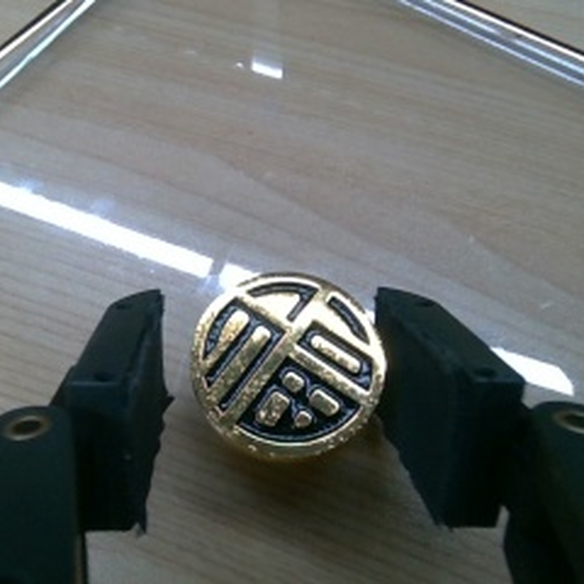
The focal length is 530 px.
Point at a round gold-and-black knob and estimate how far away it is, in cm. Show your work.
Position in the image: (288, 366)
Edge pixels: (193, 366), (385, 366)
Span in the image = 385 - 193 = 192 px
Physical span ≈ 3.0 cm
Depth = focal length * physical span / span in the image = 530 * 3.0 / 192 = 8.3 cm
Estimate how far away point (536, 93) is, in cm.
14.9
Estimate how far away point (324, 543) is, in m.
0.10
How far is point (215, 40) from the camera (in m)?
0.16
